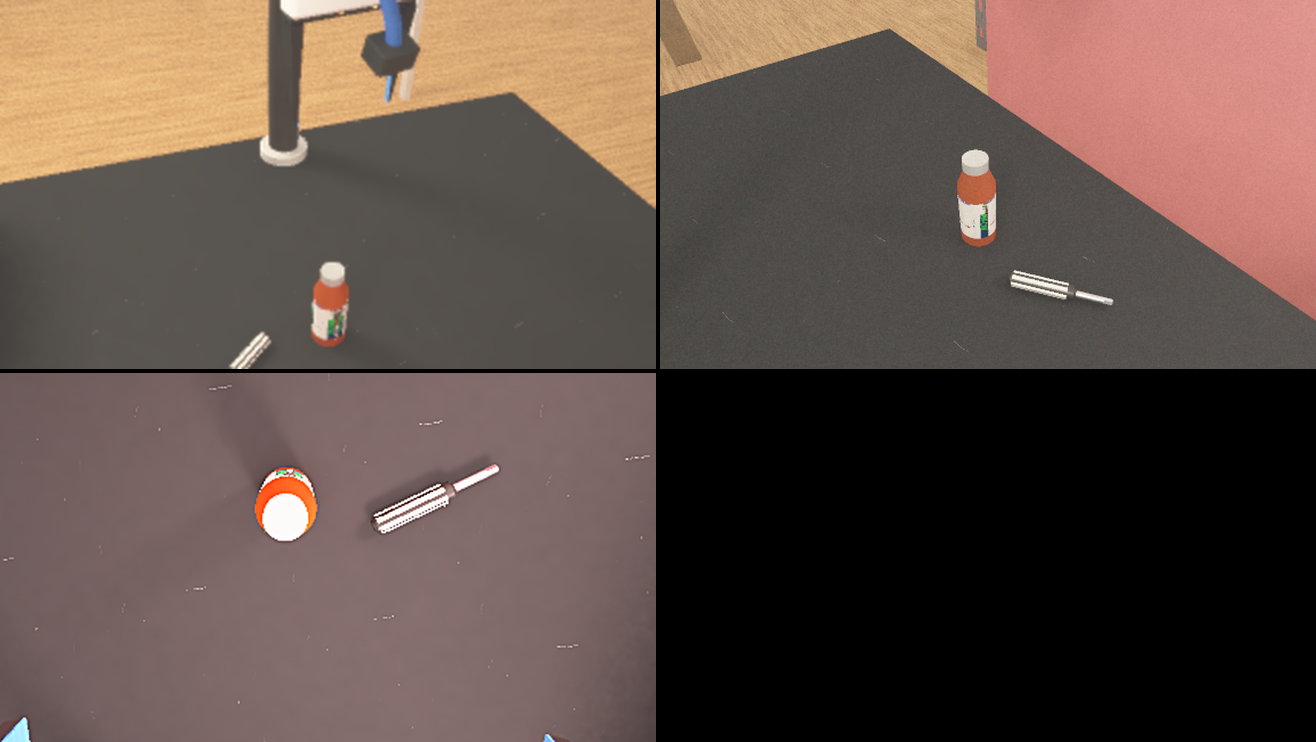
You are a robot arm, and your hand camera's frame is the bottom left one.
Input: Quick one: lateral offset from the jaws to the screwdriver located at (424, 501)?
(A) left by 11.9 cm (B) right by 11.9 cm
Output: B
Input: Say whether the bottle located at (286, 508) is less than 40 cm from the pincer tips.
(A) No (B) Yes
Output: B
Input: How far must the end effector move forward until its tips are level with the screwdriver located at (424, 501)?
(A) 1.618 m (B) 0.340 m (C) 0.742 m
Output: B
